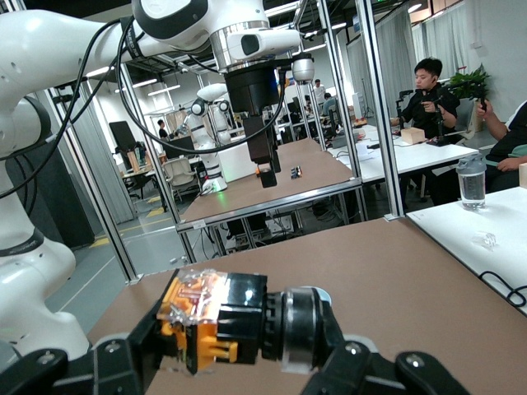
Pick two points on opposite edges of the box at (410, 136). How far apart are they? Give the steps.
Real size ≈ 19.0 cm
Edge pixels: (401, 136), (424, 136)
Size in the image = 424 - 401 = 23 px
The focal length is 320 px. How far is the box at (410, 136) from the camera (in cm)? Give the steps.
Depth = focal length × real size / size in the image = 320 × 19.0 / 23 = 264.3 cm
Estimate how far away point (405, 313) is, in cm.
77.4
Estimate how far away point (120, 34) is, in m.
0.486
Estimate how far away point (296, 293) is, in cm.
13.4
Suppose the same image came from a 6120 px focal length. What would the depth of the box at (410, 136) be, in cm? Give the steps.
Depth = focal length × real size / size in the image = 6120 × 19.0 / 23 = 5055.7 cm
